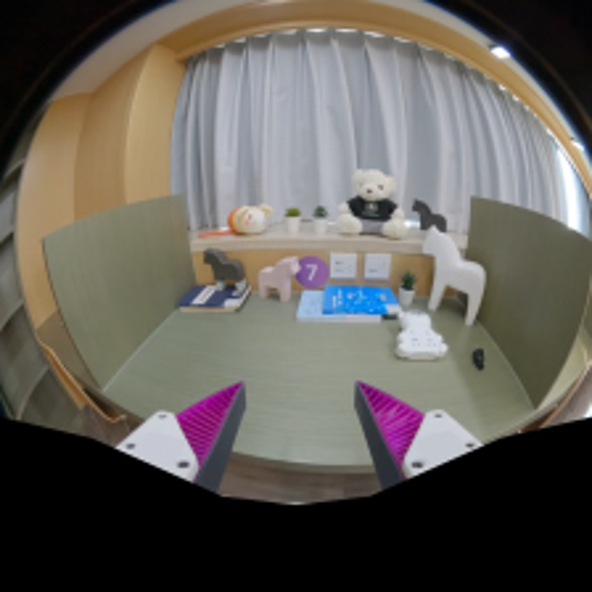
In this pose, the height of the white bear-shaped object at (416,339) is 0.059 meters.
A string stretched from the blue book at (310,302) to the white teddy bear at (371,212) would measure 0.376 meters.
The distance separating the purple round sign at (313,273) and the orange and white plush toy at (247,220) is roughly 0.306 meters.
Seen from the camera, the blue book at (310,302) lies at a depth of 0.724 meters.
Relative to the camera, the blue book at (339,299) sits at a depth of 0.707 meters.
